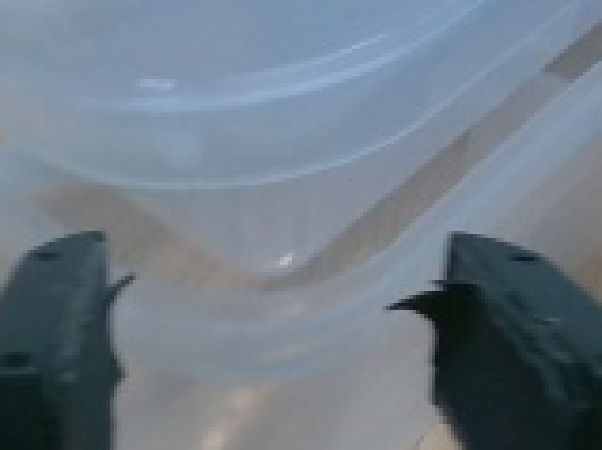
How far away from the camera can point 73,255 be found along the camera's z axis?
102 mm

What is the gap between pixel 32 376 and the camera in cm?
7.3

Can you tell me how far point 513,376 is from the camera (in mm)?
84

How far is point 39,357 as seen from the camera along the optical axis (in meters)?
0.08

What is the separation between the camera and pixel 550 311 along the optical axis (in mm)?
87

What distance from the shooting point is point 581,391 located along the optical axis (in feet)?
0.25

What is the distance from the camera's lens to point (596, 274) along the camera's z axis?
0.913 feet

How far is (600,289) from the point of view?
0.898 ft

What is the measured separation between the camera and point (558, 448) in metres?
0.08
